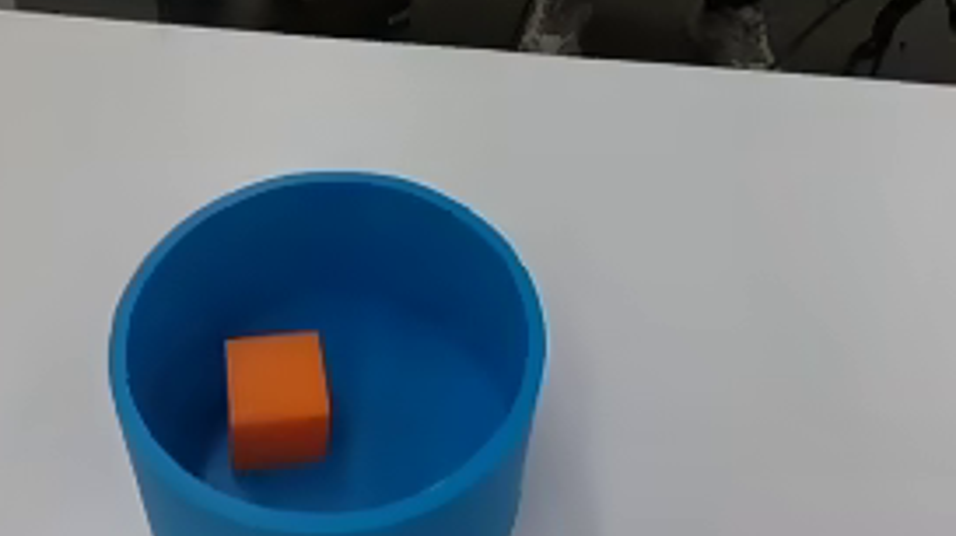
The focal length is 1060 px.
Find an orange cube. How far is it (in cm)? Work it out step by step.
Position in the image: (274, 397)
Edge pixels: (276, 335), (281, 468)
Apparent size = sqrt((281 - 276)^2 + (468 - 335)^2) = 133 px
Physical size: about 5.7 cm
Depth = focal length * physical size / apparent size = 1060 * 5.7 / 133 = 45.4 cm
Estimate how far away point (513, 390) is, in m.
0.436
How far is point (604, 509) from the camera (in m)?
0.462
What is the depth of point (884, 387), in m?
0.509
